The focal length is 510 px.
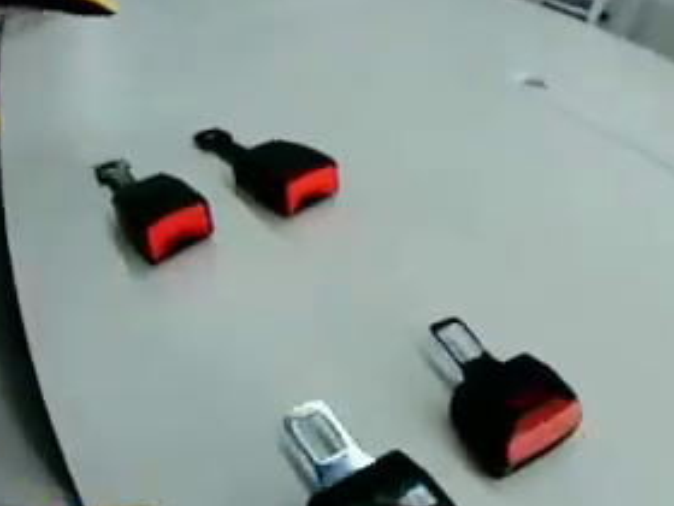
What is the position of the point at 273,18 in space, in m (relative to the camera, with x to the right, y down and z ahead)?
(-0.116, -0.395, 0.793)

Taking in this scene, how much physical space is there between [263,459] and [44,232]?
24.5cm

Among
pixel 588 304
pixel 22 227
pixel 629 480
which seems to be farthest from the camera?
pixel 22 227

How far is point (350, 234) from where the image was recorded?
33.5 cm

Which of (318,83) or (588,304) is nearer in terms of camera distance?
(588,304)

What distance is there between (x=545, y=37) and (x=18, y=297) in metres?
0.914

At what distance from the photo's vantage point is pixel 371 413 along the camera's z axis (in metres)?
0.232

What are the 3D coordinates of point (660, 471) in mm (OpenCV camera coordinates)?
(160, 108, 200)

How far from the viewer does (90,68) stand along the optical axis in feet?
2.016

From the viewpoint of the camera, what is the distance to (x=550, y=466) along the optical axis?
0.207m

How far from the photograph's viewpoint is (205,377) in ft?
0.802

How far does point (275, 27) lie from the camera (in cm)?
74.4

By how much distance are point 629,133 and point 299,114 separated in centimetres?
37.4

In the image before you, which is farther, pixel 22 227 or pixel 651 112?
pixel 651 112

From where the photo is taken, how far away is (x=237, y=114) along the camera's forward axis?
0.478 meters

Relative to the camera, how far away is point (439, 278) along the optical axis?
30.6 cm

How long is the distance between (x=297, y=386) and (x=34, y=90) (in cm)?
57.7

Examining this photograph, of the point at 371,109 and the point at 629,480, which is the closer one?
the point at 629,480

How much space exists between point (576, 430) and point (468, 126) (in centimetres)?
33.2

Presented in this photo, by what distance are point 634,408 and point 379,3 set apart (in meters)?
0.893

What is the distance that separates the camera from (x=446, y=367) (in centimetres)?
25.4

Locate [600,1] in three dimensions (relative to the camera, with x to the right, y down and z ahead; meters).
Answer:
(1.491, -1.542, 2.466)

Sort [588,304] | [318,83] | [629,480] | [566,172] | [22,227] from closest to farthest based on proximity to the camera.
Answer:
1. [629,480]
2. [588,304]
3. [22,227]
4. [566,172]
5. [318,83]
